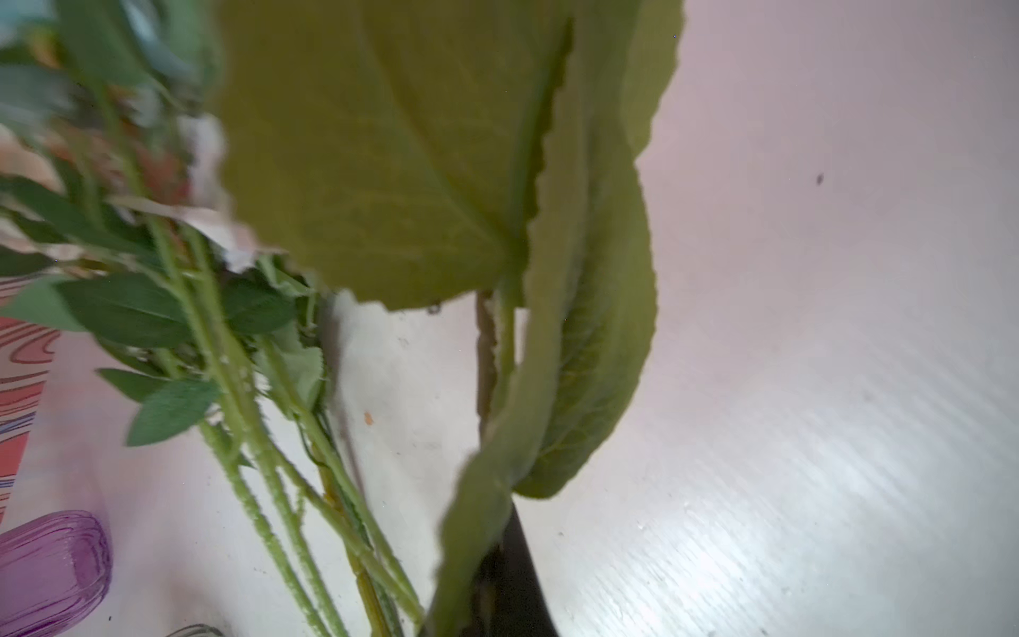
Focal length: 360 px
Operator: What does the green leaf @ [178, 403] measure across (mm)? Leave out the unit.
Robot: 18
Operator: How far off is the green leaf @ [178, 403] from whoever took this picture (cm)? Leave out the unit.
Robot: 14.6
